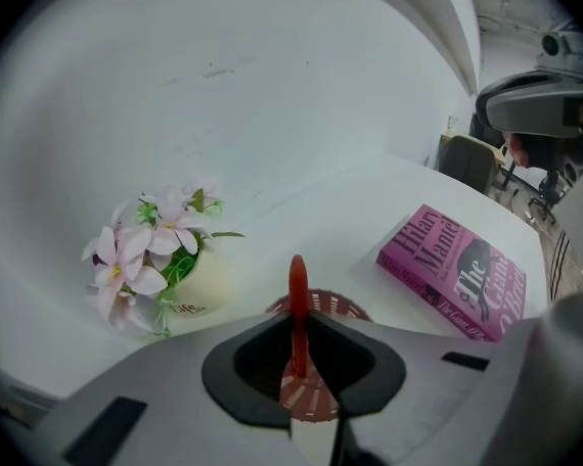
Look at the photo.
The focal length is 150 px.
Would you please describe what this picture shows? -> A gripper holds a slender red object upright above a round reddish-brown item on a white surface, with a pot of pale pink flowers to the left, a pink book to the right, and chairs in the background.
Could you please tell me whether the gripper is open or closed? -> Closed around a red object.
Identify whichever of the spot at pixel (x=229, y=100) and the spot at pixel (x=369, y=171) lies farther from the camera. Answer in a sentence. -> The spot at pixel (x=369, y=171) is more distant.
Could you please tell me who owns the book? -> I'm sorry, but I can't tell who owns the book from this photo.
